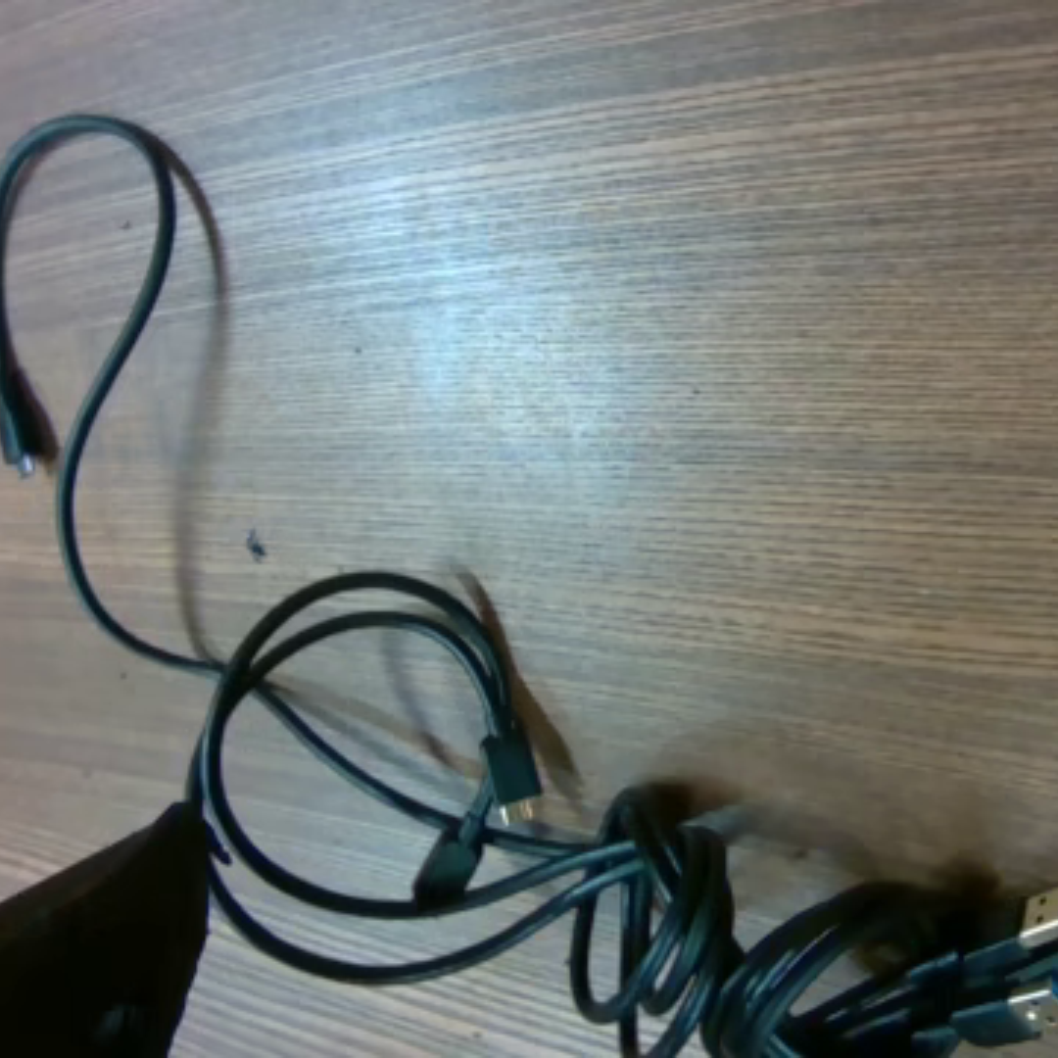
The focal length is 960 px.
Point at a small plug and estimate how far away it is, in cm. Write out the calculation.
Pixel: (19, 424)
Endpoints: (4, 367), (31, 473)
Span in the image = √((31 - 4)² + (473 - 367)²) = 109 px
Actual span ≈ 4.4 cm
Depth = focal length · actual span / span in the image = 960 · 4.4 / 109 = 38.8 cm
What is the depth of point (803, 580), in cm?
26.1
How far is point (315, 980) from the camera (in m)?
0.37
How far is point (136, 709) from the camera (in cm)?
38.5
